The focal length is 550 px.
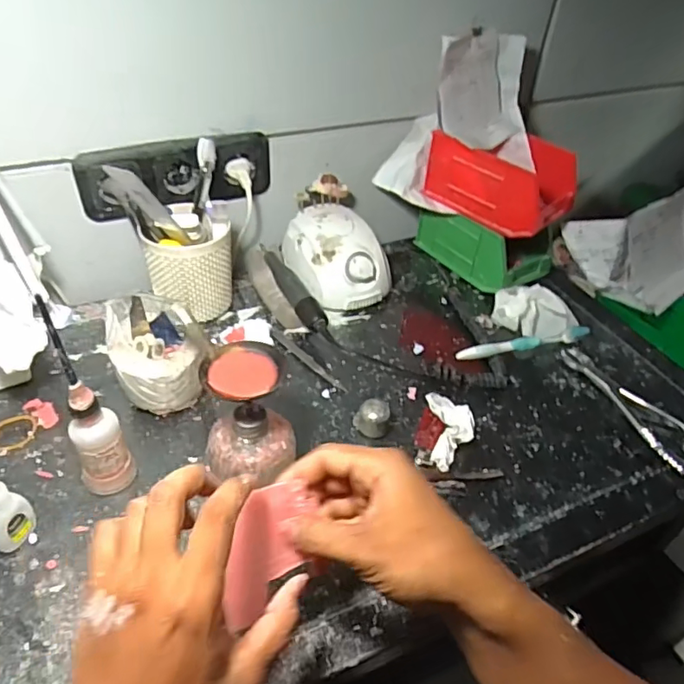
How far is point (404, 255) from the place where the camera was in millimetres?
753

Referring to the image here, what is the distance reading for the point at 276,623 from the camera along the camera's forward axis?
0.314 meters

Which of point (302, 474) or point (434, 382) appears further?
point (434, 382)

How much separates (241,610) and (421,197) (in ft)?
1.781

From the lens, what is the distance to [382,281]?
2.200ft

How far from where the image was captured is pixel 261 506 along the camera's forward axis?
0.361 m

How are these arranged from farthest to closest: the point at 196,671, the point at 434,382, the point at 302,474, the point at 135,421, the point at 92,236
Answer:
the point at 92,236, the point at 434,382, the point at 135,421, the point at 302,474, the point at 196,671

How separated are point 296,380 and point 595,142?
70.3 centimetres

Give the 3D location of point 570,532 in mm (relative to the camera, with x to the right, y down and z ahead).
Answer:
(196, 163, 472)

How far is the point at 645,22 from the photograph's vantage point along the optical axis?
2.883ft

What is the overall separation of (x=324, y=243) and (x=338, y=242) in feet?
0.054

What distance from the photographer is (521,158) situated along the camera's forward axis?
684 mm

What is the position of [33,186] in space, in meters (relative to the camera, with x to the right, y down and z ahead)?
(-0.324, -0.163, 0.577)

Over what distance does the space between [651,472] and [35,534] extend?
21.47 inches

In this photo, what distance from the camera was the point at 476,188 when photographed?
67.4 cm

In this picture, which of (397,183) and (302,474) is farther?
(397,183)

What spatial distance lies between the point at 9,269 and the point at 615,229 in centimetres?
66.7

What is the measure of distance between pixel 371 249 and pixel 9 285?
0.384 m

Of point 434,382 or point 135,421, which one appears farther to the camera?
point 434,382

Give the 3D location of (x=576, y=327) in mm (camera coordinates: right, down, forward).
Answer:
(274, -17, 644)

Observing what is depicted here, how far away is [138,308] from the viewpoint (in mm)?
505

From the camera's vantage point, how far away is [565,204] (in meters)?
0.681

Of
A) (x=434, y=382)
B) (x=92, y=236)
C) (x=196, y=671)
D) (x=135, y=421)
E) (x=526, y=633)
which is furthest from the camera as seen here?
(x=92, y=236)
